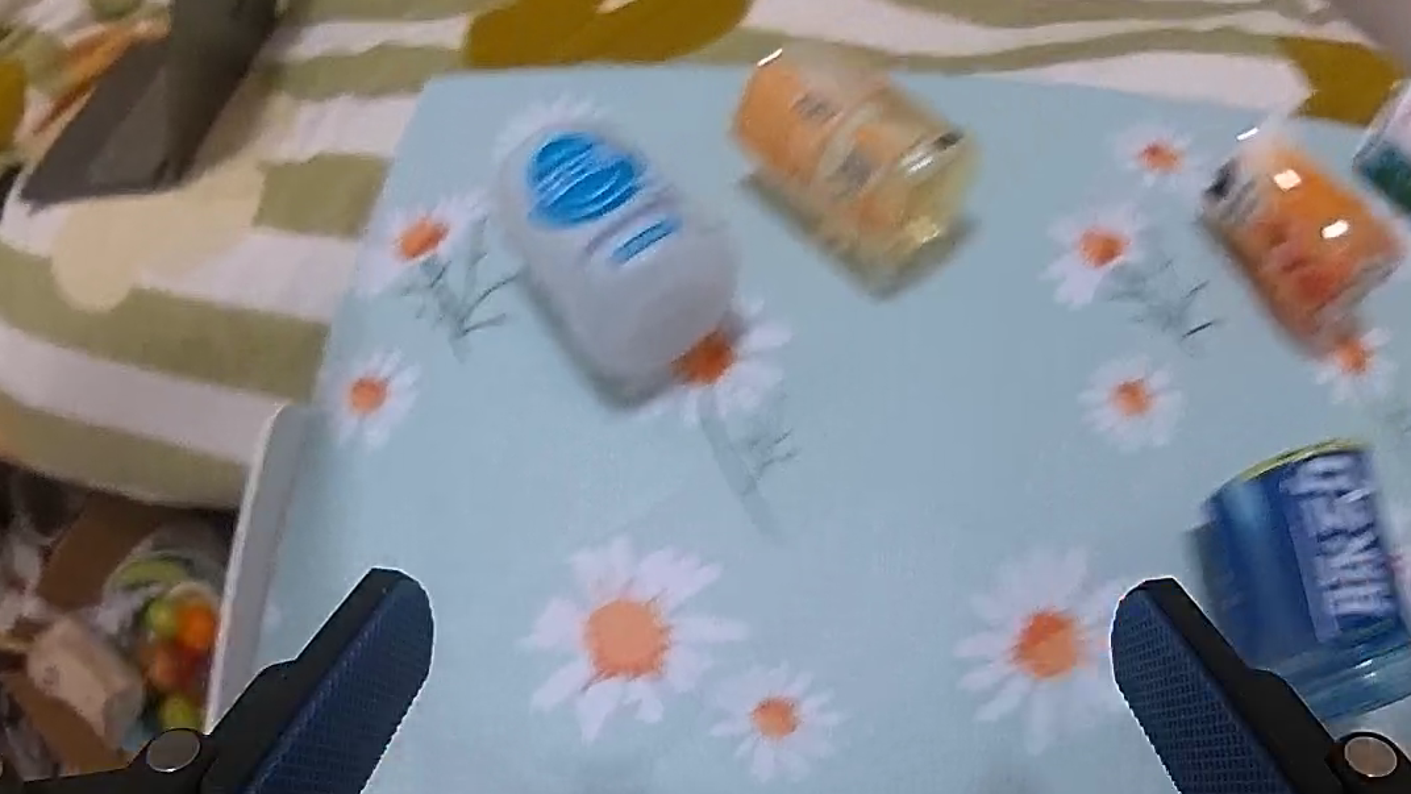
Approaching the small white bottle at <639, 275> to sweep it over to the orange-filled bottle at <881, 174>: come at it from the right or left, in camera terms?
left
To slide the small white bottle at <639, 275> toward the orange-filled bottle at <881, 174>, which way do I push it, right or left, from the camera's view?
right
